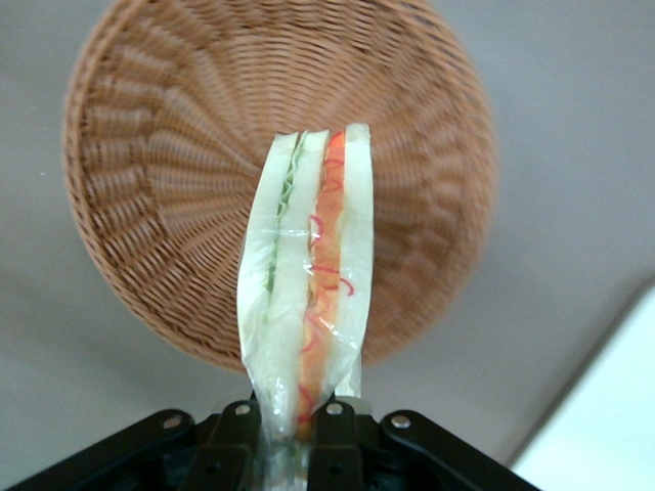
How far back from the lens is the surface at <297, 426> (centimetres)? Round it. Roughly 12 centimetres from the viewpoint.
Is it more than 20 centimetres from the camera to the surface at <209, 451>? No.
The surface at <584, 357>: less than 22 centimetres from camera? No.
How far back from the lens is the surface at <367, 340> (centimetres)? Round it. The surface at <367, 340> sits about 29 centimetres away.
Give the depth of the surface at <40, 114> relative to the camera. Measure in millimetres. Estimated at 320 millimetres.
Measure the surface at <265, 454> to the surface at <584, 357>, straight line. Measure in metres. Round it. It's about 0.32 metres.
